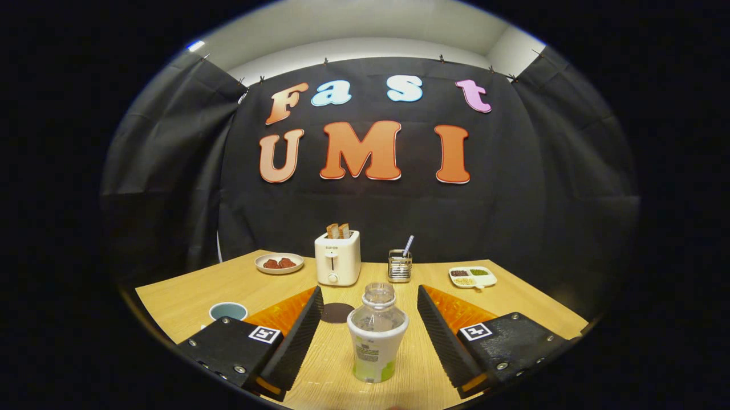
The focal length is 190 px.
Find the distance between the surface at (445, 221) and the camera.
73.7 cm

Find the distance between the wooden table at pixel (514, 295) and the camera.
37.0 cm

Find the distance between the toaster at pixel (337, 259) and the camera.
50.8 cm

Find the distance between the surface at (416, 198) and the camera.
74.7 cm

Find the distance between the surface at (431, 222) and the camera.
74.6 cm

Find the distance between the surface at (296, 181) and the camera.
82.6 cm

